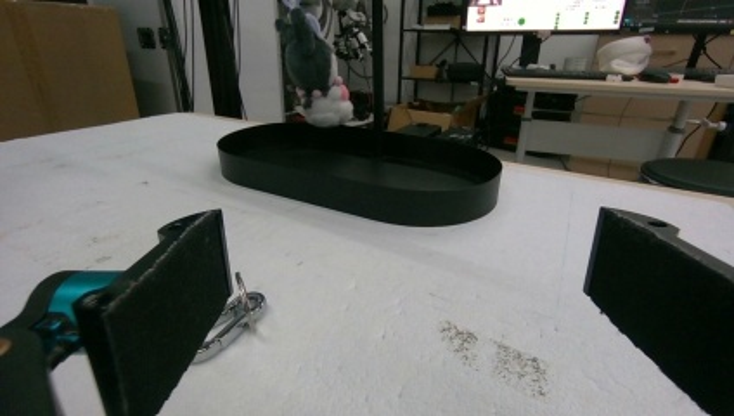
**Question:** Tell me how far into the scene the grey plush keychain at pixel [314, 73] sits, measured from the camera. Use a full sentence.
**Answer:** Along the camera's viewing axis, the grey plush keychain at pixel [314, 73] is 42.9 centimetres out.

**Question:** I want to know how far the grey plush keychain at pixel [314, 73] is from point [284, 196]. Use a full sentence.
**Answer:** The vector from the grey plush keychain at pixel [314, 73] to point [284, 196] has a length of 17.0 centimetres.

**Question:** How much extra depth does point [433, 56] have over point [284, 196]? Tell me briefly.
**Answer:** Depth-wise, point [433, 56] exceeds point [284, 196] by 278.6 centimetres.

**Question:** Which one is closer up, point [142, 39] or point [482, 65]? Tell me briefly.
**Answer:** Depth-wise, of point [142, 39] and point [482, 65], the nearer is point [142, 39].

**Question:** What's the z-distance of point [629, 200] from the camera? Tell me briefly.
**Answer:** The range from the camera to point [629, 200] is 34.1 centimetres.

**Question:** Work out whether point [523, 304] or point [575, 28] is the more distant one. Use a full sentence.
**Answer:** Out of point [523, 304] and point [575, 28], the one further from the camera is point [575, 28].

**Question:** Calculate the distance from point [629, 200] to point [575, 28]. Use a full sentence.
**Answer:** A string stretched from point [629, 200] to point [575, 28] would measure 144.6 centimetres.

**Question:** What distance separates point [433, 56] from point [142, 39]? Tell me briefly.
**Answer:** The 3D distance between point [433, 56] and point [142, 39] comes to 211.4 centimetres.

